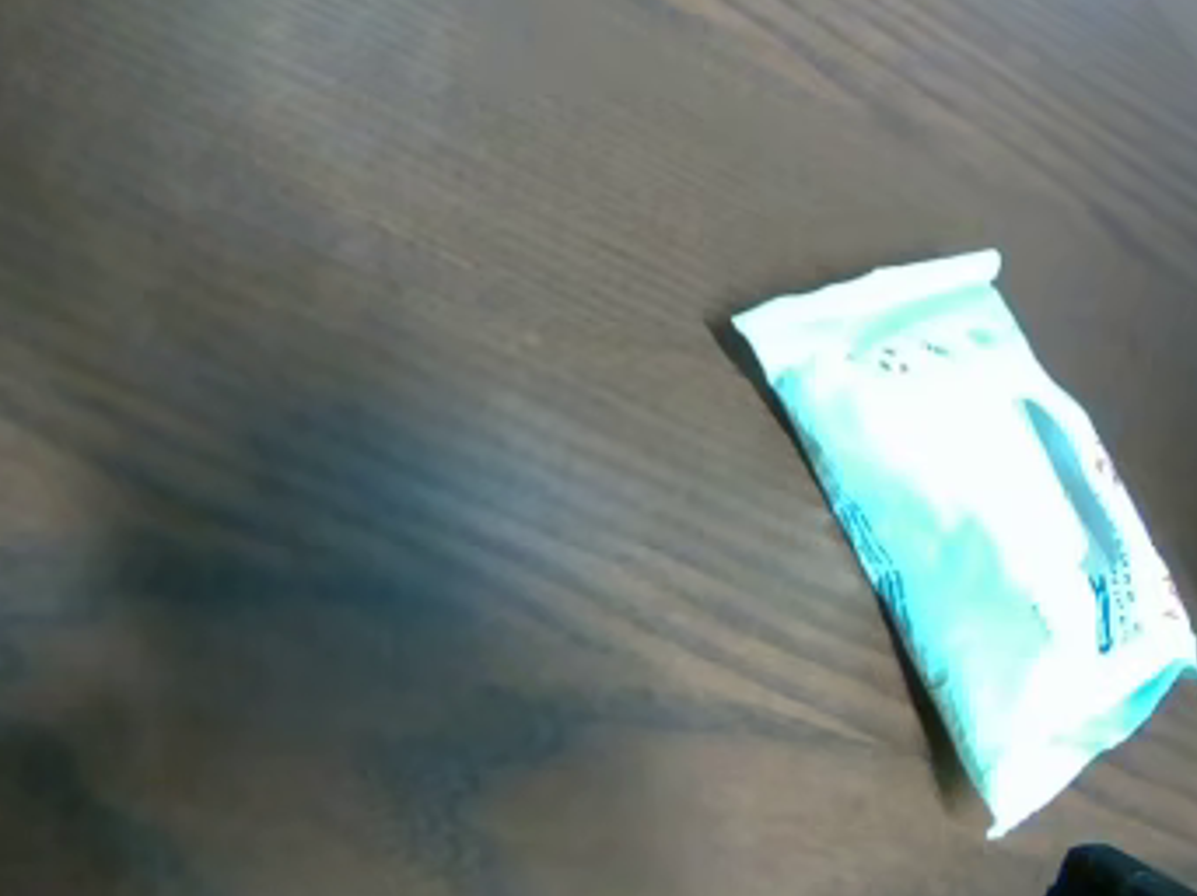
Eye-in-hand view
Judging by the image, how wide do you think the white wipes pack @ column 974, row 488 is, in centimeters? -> About 6.0 centimeters
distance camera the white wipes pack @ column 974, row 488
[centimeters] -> About 24.5 centimeters
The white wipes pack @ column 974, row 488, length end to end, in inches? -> About 4.7 inches
